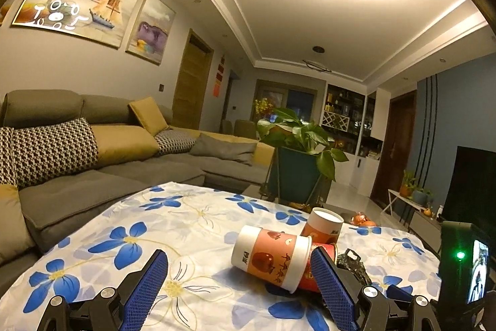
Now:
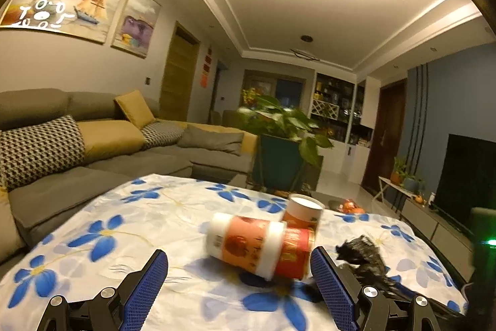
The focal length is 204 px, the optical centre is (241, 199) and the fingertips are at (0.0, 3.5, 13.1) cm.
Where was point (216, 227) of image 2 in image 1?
[246, 242]
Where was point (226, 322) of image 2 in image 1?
[255, 329]
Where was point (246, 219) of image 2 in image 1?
[274, 232]
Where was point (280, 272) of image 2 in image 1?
[304, 286]
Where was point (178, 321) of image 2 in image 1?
[208, 329]
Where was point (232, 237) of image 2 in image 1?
[259, 253]
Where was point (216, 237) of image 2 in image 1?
[245, 253]
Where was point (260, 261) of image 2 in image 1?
[286, 276]
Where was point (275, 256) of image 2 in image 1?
[301, 269]
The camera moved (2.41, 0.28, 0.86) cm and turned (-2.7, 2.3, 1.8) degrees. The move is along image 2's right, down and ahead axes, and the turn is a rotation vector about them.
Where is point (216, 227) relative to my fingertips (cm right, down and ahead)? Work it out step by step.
Match in image 1: (246, 242)
Lens distortion: small
With the camera's turn undone = (246, 242) rotated by (2.7, -2.3, -1.8) degrees = (239, 232)
Shift in x = 239 − 216 = 23 px
Pixels from centre = 239 − 241 = -2 px
Depth = (focal length × move right − pixels from centre × move ahead) ÷ shift = (204 × 2.41 − (-2) × 0.86) ÷ 23 = (491.64 − (-1.72)) ÷ 23 = 493.36 ÷ 23 = 21.5 cm
Right of the camera ≈ -2.6 cm
Down from the camera ≈ 3.1 cm
Offset = (right, down, depth) − fingertips = (-2.6, 3.1, 21.5) − (0.0, 3.5, 13.1) = (-2.6, -0.4, 8.4) cm
If I closed now, would that point be between the fingertips? no
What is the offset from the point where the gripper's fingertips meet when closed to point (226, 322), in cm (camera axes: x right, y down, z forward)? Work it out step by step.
Match in image 1: (255, 329)
Lens distortion: too large to triangulate
Depth by eye ≈ 16.5 cm
Right of the camera ≈ -1.3 cm
Down from the camera ≈ 11.5 cm
Offset = (right, down, depth) − fingertips = (-1.3, 11.5, 16.5) − (0.0, 3.5, 13.1) = (-1.3, 8.0, 3.4) cm
If I closed now, would that point be between the fingertips? no
